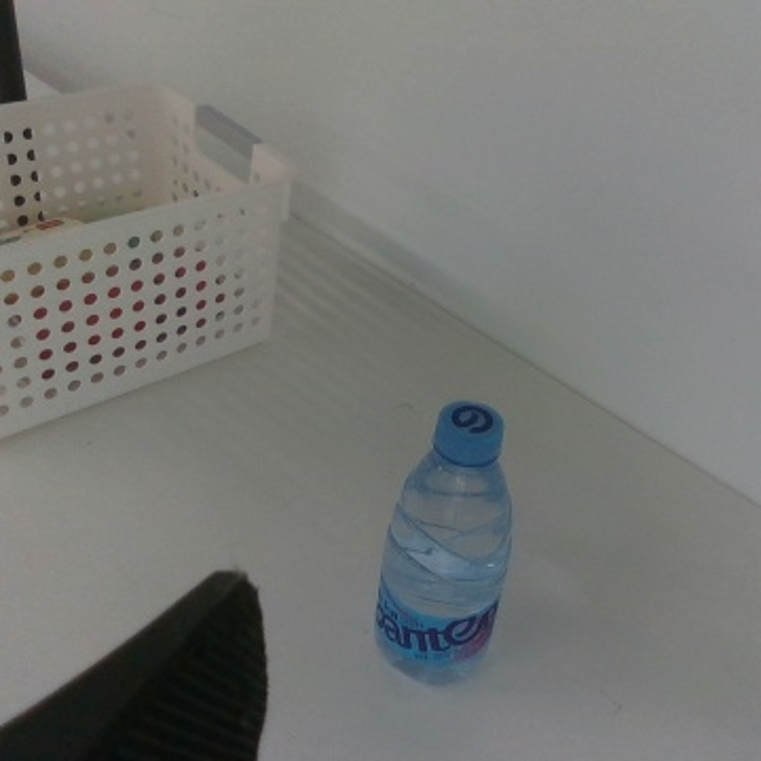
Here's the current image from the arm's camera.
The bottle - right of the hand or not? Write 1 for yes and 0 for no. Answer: 0
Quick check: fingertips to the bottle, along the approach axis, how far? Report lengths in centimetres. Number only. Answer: 29.3
